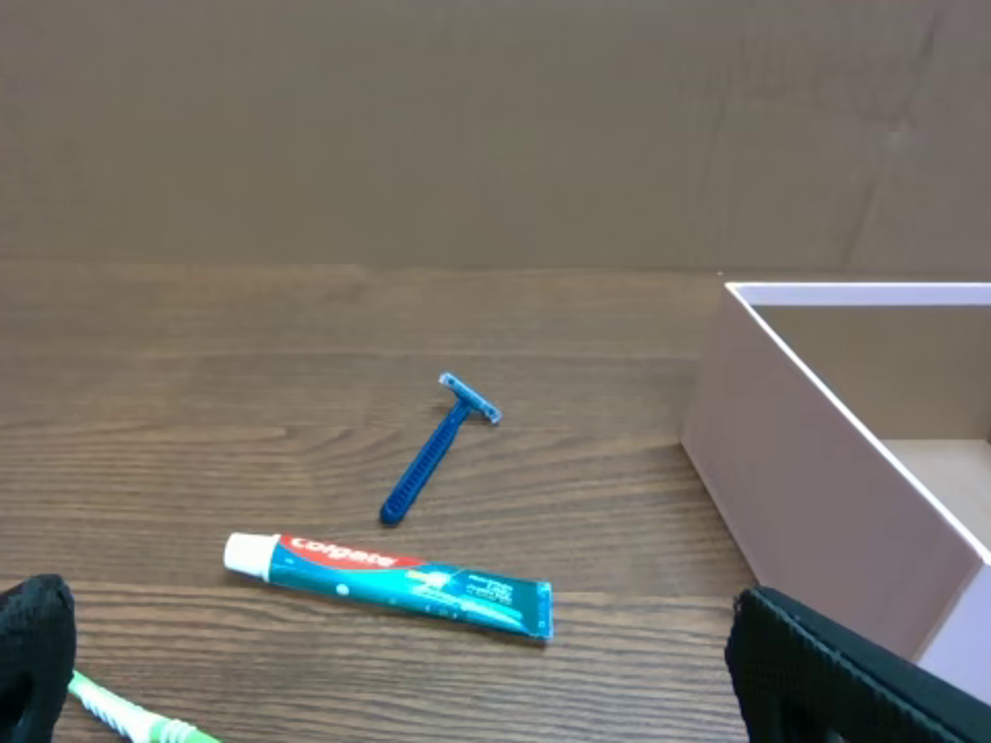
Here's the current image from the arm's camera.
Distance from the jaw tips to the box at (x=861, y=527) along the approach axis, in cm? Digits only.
11.6
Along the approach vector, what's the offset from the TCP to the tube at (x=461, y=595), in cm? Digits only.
14.2
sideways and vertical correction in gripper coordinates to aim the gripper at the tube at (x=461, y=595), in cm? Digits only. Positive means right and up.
(2.3, -13.6)
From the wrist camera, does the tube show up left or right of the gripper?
right
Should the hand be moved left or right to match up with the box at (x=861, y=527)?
right
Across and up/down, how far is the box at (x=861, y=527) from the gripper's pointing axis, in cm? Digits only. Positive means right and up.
(16.0, -7.9)
